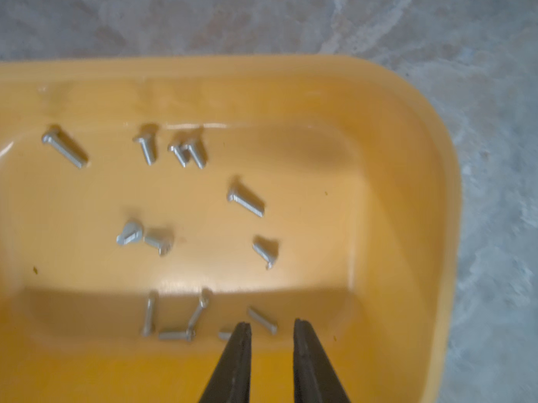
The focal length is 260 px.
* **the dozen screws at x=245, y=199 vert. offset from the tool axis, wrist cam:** 1 centimetre up
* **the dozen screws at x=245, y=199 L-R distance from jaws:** 2 centimetres to the left
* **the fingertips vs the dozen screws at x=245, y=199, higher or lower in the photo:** lower
